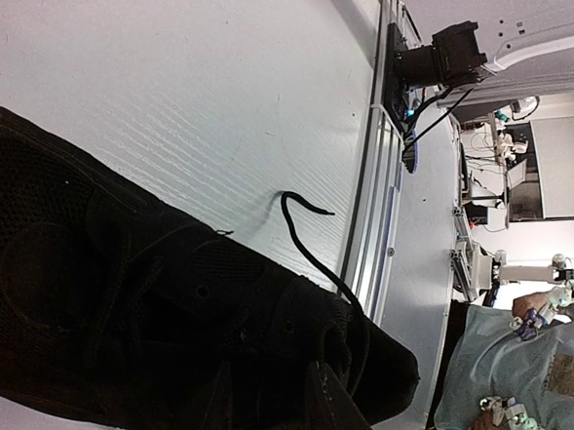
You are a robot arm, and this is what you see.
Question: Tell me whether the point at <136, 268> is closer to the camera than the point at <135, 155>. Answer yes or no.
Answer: yes

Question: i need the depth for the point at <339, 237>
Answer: ~12.8 inches

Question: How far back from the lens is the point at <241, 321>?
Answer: ~3.8 inches

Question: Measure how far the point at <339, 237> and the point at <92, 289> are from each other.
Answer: ~10.7 inches

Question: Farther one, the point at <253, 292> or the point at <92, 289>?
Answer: the point at <253, 292>

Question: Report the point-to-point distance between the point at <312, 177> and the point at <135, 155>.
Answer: ~6.5 inches

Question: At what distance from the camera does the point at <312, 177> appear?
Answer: ~11.4 inches

